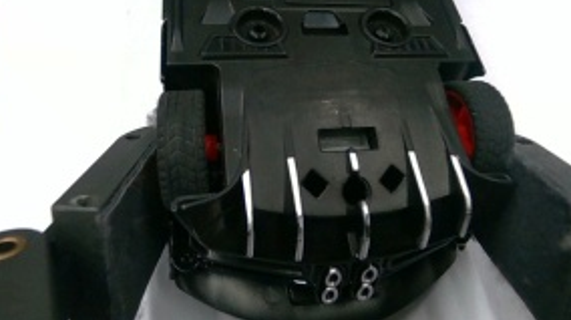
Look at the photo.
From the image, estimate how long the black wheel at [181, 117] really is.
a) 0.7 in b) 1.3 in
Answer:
a) 0.7 in
